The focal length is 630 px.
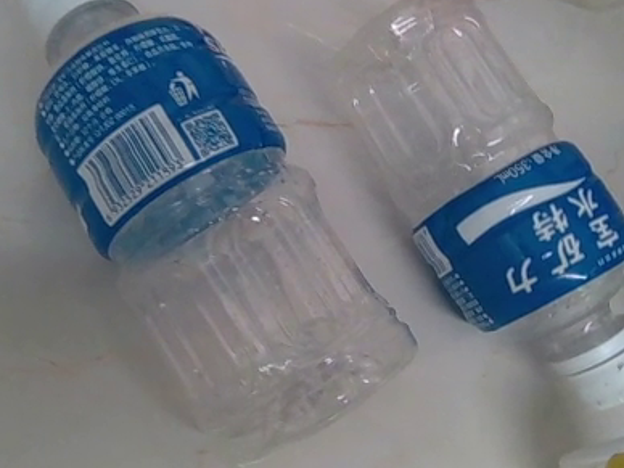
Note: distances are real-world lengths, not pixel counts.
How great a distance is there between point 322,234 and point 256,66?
120mm

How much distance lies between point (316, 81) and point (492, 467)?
169 millimetres

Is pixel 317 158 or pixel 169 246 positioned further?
pixel 317 158

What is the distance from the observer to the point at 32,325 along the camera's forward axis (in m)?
0.184

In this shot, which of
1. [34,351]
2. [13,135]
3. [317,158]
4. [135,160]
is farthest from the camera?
[317,158]

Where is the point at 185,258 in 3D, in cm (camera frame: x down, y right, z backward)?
(0.6, -3.3, -16.1)

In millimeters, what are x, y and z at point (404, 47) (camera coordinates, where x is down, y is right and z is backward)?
(-67, 33, -232)

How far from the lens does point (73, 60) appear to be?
16.6cm

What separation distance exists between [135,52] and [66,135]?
29 mm

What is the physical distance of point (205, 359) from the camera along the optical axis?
161mm

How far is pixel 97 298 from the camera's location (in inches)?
7.68

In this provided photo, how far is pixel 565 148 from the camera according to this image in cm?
22.5

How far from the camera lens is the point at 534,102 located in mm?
233

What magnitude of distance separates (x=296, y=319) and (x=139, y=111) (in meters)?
0.067

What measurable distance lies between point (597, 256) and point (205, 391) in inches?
5.25

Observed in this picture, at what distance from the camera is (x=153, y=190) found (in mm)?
159

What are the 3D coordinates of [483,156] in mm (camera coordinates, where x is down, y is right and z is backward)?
(-26, 58, -221)

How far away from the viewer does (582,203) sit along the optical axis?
0.215 metres

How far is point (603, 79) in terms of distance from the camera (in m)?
0.370

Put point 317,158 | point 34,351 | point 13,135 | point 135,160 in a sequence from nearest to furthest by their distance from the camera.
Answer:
point 135,160, point 34,351, point 13,135, point 317,158

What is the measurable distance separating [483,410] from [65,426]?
15.0 cm

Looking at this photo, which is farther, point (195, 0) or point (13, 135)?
point (195, 0)

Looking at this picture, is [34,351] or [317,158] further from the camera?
[317,158]
